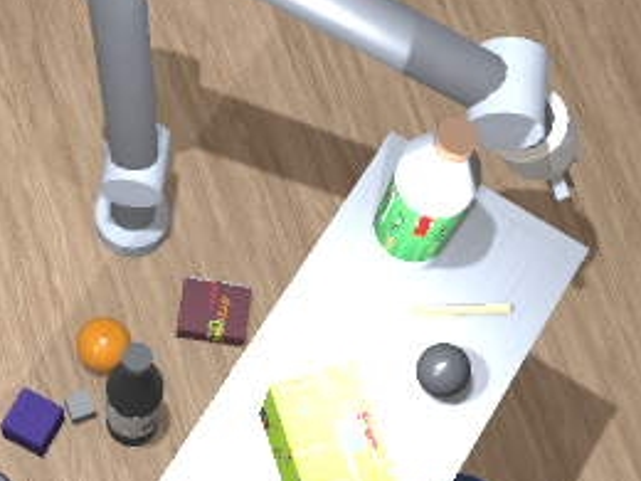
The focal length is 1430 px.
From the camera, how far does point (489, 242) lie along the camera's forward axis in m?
1.190

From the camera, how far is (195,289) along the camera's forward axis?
1.641 m

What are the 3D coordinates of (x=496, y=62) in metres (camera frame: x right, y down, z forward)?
(0.149, -0.150, 1.256)

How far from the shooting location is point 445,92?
125.5 cm

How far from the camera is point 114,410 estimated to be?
1.483m

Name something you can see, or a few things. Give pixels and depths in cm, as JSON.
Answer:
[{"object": "ball", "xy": [442, 371], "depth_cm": 109.6}, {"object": "box", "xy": [213, 312], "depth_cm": 163.3}]

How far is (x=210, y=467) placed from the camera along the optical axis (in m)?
1.081

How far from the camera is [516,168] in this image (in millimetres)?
1371

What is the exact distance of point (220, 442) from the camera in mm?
1090

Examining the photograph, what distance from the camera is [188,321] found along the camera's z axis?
5.329 feet
